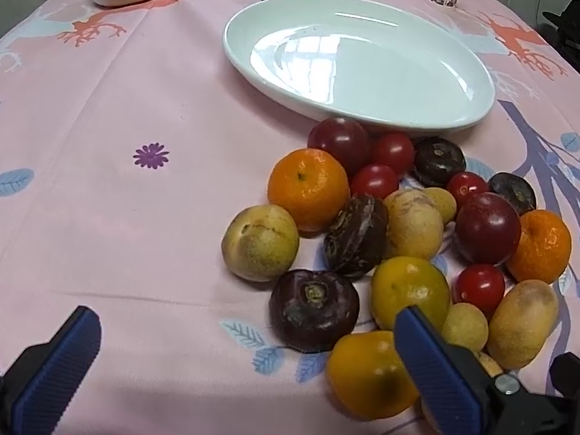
Question: To slide the tan fruit near (260, 244) until it touches the yellow-orange tomato near (370, 381), which way, left or right, must the tan fruit near (260, 244) be pushed as seen in the image?
Answer: right

Question: If the photo were rotated 90 degrees clockwise, which would be further right: the yellow-orange tomato near (370, 381) or the tan fruit near (260, 244)?
Answer: the tan fruit

Question: Setting something down next to the yellow-orange tomato near (370, 381) but not between the yellow-orange tomato near (370, 381) and the tan fruit near (260, 244), which side of the yellow-orange tomato near (370, 381) should it go, left or right?
Answer: right

